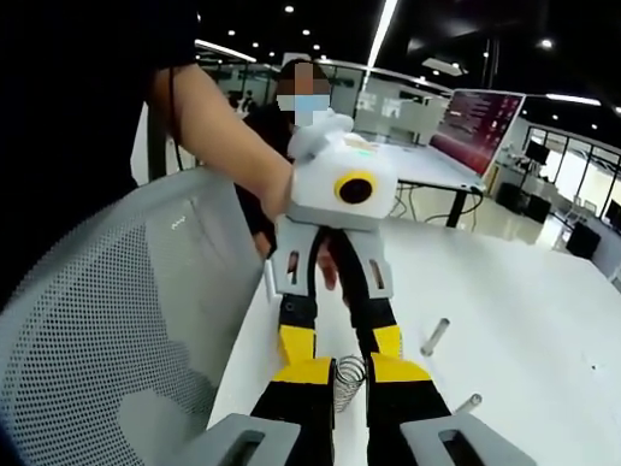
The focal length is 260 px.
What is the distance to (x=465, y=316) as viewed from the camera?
1.063 feet

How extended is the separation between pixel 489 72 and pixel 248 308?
796 millimetres

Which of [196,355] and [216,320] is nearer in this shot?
[196,355]

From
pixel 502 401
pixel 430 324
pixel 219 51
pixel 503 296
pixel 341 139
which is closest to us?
pixel 341 139

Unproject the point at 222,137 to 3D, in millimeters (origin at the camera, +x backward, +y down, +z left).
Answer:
(-246, -100, 96)

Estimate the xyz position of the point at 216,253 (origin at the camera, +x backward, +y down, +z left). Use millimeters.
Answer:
(-295, 24, 116)

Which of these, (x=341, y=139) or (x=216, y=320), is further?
(x=216, y=320)

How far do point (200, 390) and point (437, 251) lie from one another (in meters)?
0.50

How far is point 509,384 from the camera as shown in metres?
0.20

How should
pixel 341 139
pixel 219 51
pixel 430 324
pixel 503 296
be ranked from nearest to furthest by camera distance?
pixel 341 139 < pixel 430 324 < pixel 503 296 < pixel 219 51

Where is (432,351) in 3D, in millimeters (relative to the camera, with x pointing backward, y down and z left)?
(-258, 143, -144)

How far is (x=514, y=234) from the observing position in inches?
111.30

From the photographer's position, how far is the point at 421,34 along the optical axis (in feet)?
10.35

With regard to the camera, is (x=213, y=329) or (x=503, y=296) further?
(x=503, y=296)

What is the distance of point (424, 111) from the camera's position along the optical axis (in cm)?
470.7

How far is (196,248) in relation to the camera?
26.7 centimetres

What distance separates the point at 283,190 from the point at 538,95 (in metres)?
5.86

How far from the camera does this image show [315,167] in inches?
6.20

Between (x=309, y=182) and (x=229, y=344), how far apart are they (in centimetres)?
22.1

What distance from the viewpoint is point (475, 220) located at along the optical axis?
301.6 cm

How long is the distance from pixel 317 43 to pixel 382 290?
19.798 ft

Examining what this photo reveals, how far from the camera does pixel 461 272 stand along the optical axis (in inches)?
16.92

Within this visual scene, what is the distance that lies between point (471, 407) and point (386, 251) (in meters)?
0.34
